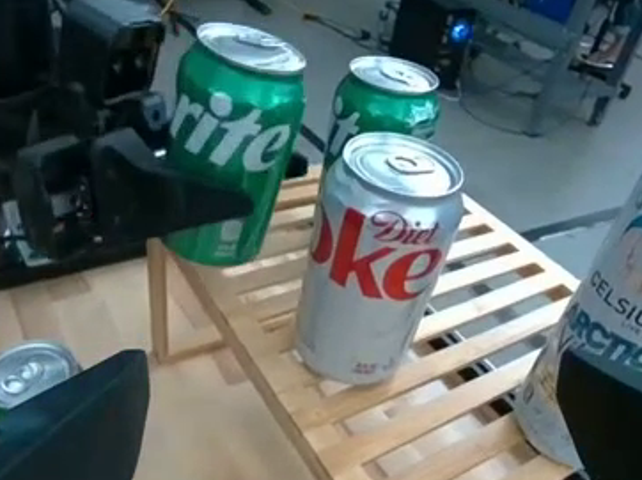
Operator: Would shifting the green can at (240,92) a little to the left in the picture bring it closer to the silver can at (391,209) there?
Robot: no
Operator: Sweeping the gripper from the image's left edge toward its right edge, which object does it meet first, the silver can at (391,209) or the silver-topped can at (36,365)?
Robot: the silver-topped can
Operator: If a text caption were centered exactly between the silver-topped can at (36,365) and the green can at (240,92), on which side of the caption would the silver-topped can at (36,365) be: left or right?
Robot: left
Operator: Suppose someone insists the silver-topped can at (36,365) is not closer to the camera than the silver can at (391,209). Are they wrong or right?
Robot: right
